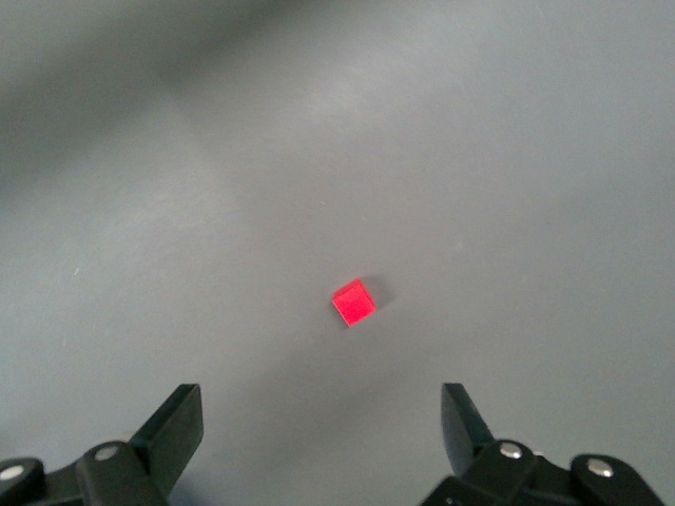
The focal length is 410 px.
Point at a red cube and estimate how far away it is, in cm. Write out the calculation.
Pixel: (352, 300)
Endpoints: (338, 312), (369, 293)
Apparent size = √((369 - 338)² + (312 - 293)²) = 36 px
Physical size ≈ 4.0 cm
Depth = focal length · physical size / apparent size = 410 · 4.0 / 36 = 45.6 cm
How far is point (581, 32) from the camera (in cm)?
43.1
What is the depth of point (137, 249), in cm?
47.6
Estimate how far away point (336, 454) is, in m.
0.51
